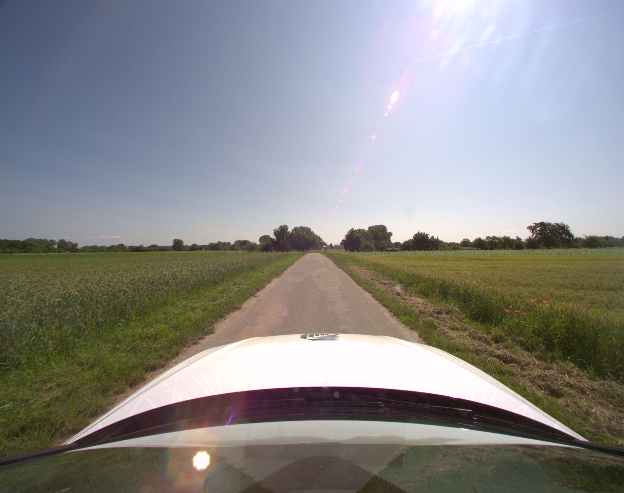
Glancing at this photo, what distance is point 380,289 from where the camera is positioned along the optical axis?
7.56m

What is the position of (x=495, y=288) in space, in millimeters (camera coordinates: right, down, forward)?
(4248, 1003, 5535)

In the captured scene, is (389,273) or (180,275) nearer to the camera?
(180,275)

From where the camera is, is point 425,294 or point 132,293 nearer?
point 132,293

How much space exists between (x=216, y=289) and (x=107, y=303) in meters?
3.05

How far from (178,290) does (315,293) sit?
4.04m

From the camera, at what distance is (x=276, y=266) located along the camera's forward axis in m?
16.8

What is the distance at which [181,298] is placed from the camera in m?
6.27

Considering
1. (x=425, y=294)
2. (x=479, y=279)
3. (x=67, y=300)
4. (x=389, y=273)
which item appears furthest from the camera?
(x=389, y=273)

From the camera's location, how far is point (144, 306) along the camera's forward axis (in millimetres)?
5314

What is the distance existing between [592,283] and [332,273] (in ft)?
31.4

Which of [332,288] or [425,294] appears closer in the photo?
[425,294]

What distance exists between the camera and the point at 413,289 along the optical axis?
24.6ft

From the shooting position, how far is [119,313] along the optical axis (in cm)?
501

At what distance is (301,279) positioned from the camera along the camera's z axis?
10.8 meters

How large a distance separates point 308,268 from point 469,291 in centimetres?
1146

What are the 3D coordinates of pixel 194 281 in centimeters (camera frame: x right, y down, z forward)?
(-407, 119, 779)

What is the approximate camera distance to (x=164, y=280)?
705 cm

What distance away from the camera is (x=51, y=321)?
3.77 meters

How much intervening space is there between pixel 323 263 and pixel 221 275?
1183cm

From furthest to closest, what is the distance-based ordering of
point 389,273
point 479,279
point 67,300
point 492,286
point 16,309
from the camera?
point 389,273 > point 479,279 > point 492,286 > point 67,300 > point 16,309

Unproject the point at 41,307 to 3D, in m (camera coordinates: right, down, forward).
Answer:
(-4.59, 1.02, 3.90)

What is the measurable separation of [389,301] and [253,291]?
4289 millimetres
